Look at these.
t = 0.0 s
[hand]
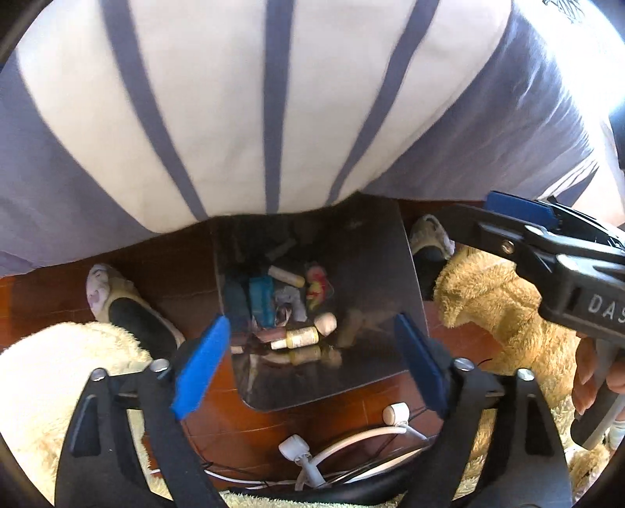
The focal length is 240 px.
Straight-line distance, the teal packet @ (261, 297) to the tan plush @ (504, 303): 38 cm.
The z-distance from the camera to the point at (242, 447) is 33 cm.
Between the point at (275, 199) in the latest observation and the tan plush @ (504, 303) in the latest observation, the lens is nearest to the point at (275, 199) in the latest observation.
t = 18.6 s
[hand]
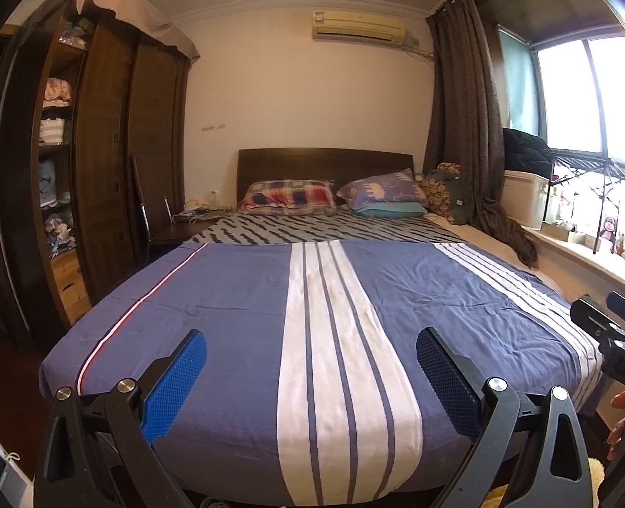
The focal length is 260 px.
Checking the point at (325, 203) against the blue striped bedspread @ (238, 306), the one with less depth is the blue striped bedspread @ (238, 306).
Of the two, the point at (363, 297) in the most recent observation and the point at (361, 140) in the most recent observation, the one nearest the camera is the point at (363, 297) in the most recent observation.
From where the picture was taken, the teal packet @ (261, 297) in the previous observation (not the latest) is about 39 cm away.
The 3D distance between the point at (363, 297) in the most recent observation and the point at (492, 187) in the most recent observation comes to 135 cm.
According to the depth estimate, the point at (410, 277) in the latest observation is 75 cm from the camera.
